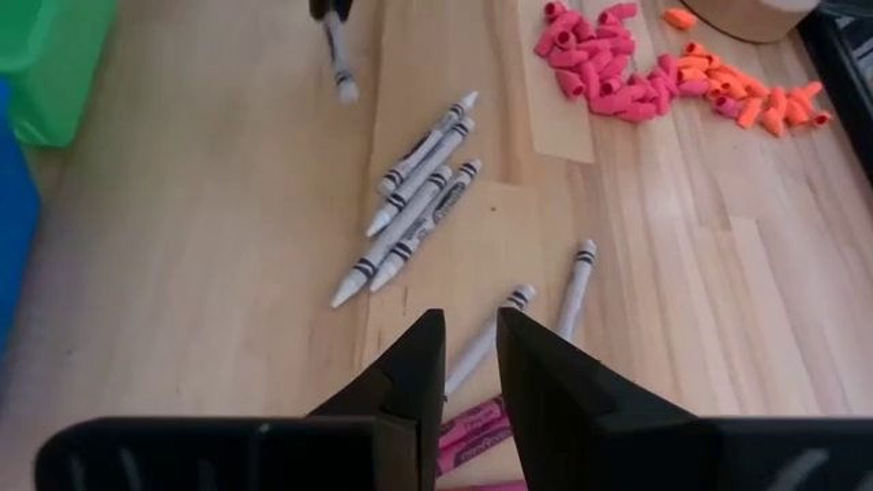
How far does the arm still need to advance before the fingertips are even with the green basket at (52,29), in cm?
6.3 centimeters
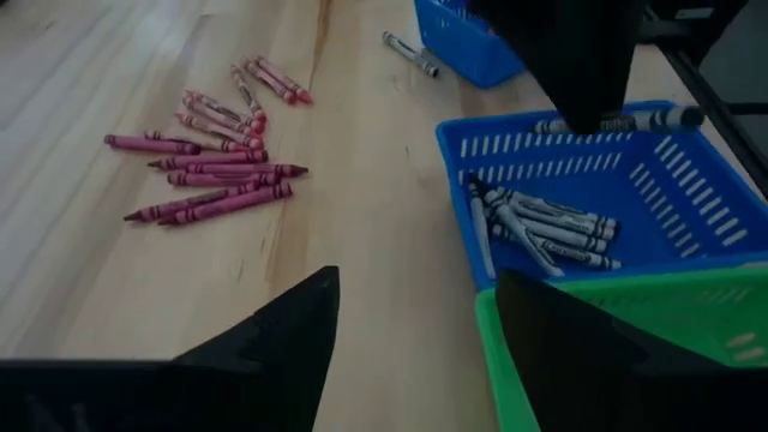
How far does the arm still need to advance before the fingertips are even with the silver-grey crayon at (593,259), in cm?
11.4 centimeters
